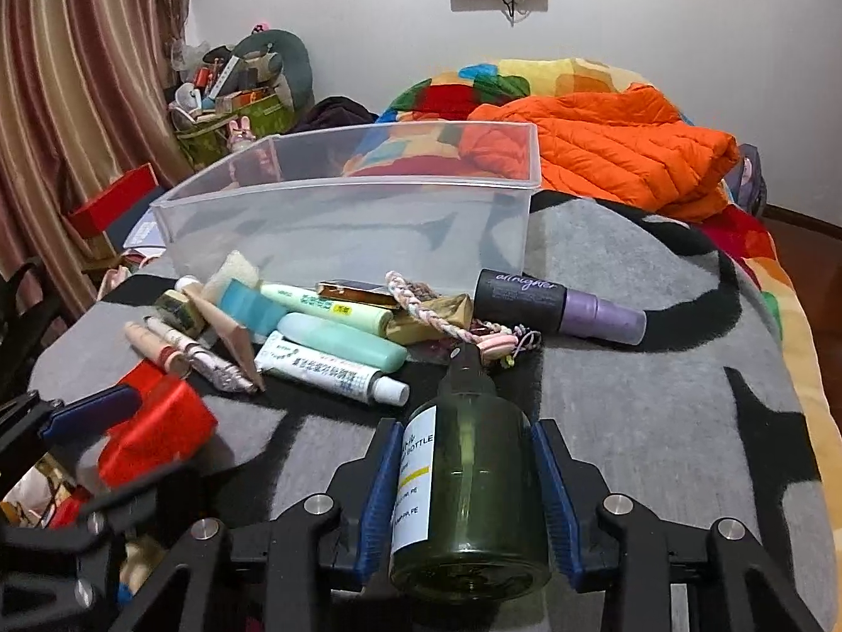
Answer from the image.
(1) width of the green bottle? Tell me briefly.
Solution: Somewhere near 36 millimetres.
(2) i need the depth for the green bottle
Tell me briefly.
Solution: Looks like 77 millimetres.
